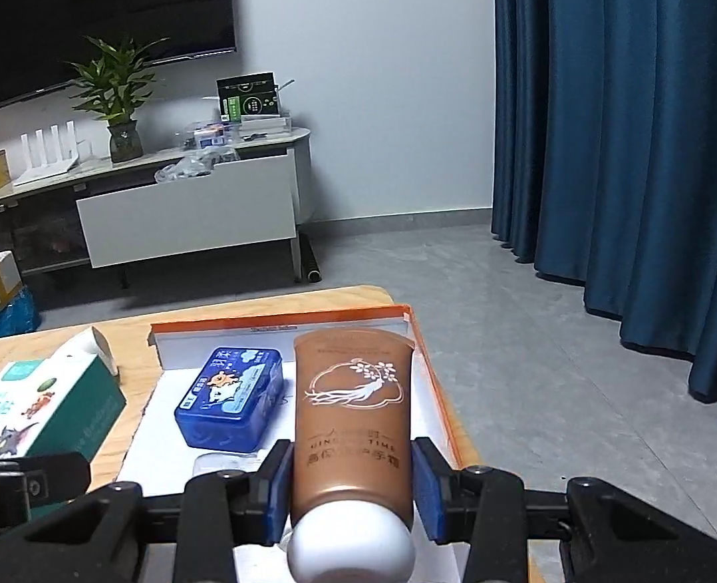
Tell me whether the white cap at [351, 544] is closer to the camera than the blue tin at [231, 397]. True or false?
True
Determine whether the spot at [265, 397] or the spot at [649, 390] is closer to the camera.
The spot at [265, 397]
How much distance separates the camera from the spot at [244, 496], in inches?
Approximately 3.8 inches
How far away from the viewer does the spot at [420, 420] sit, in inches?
Approximately 13.7 inches
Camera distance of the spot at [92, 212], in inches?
Approximately 48.5 inches
